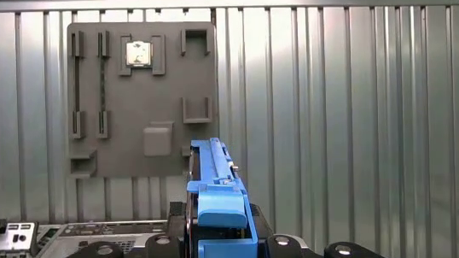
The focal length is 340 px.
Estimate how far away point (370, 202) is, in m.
0.50
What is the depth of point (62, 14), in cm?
48.1
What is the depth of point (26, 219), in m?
0.48
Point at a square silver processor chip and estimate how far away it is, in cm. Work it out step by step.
Position in the image: (139, 50)
Edges: (139, 41), (139, 67)
Apparent size = 67 - 41 = 26 px
Physical size: about 3.5 cm
Distance from the camera = focal length * physical size / apparent size = 340 * 3.5 / 26 = 45.8 cm
